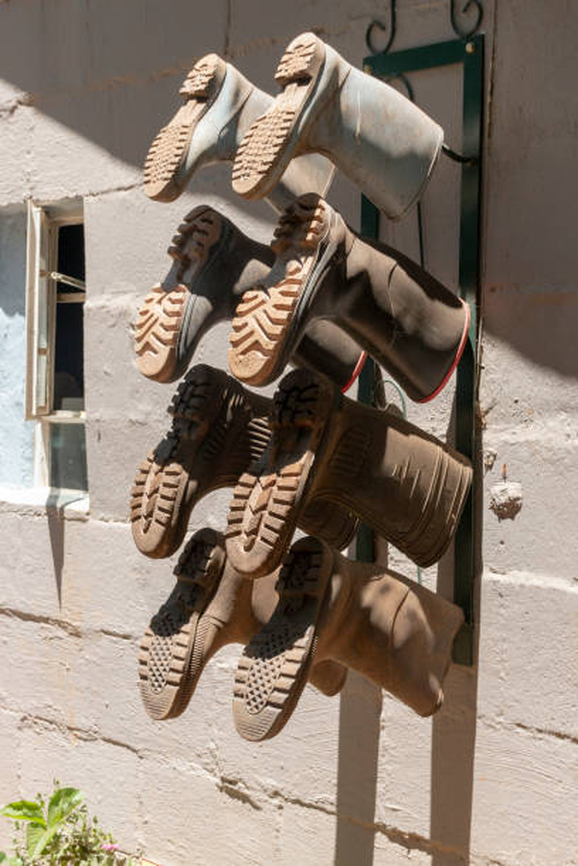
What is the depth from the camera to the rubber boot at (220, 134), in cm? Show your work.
Edge pixels: (144, 166), (334, 166)
Physical size parallel to the image plane: about 28.1 cm
Size in pixels = 334 - 144 = 190 px
Focal length: about 2600 px
Depth = focal length * physical size / size in pixels = 2600 * 28.1 / 190 = 384.5 cm
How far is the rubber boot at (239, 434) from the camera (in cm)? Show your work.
Edge pixels: (130, 522), (353, 522)
Physical size parallel to the image plane: about 33.5 cm
Size in pixels = 353 - 130 = 223 px
Depth = focal length * physical size / size in pixels = 2600 * 33.5 / 223 = 390.6 cm
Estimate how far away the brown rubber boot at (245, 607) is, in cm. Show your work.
Edge pixels: (138, 673), (346, 673)
Physical size parallel to the image plane: about 31.0 cm
Size in pixels = 346 - 138 = 208 px
Depth = focal length * physical size / size in pixels = 2600 * 31.0 / 208 = 387.5 cm
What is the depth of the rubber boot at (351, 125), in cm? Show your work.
Edge pixels: (254, 122), (419, 199)
Physical size parallel to the image plane: about 26.5 cm
Size in pixels = sqrt((419 - 254)^2 + (199 - 122)^2) = 182 px
Depth = focal length * physical size / size in pixels = 2600 * 26.5 / 182 = 378.6 cm
